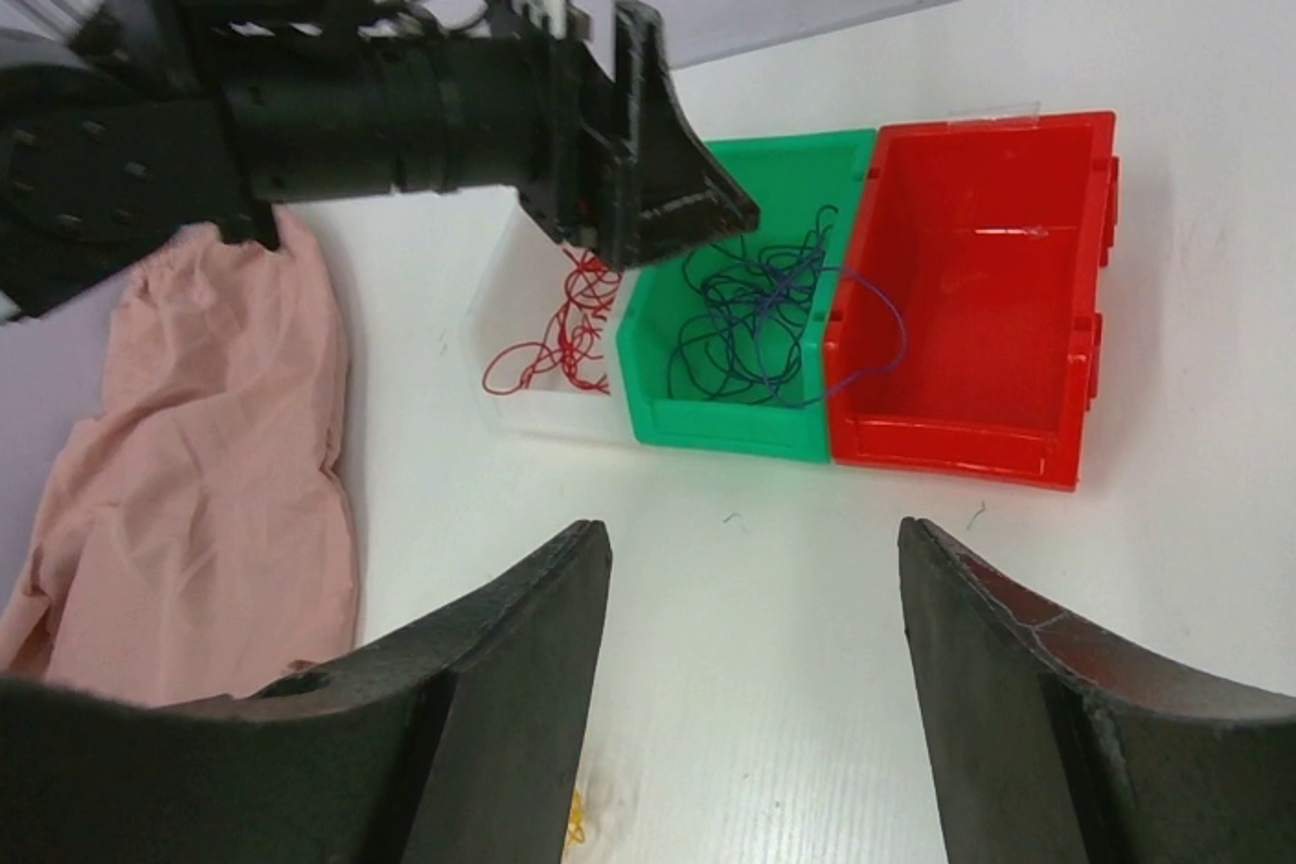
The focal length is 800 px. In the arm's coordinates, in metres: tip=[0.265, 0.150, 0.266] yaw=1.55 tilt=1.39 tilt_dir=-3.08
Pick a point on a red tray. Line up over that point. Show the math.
Red tray: at (980, 247)
Where the gripper would land: (965, 725)
Offset right in the image ≈ 0.042 m
Offset up in the image ≈ 0.265 m
Image right, in the arm's axes = (cos(yaw), sin(yaw)) = (cos(1.55), sin(1.55)) = (0.021, 1.000)
Image up, in the arm's axes = (-sin(yaw), cos(yaw)) = (-1.000, 0.021)
Move = offset right × image right + offset up × image up = 0.042 × (0.021, 1.000) + 0.265 × (-1.000, 0.021) = (-0.264, 0.048) m
Target = tip + move = (0.265, 0.150) + (-0.264, 0.048) = (0.001, 0.198) m
Distance to move = √((-0.264)² + 0.048²) = 0.268 m
Lined up to begin with (within 0.02 m)? 0.268 ≥ 0.02, so no
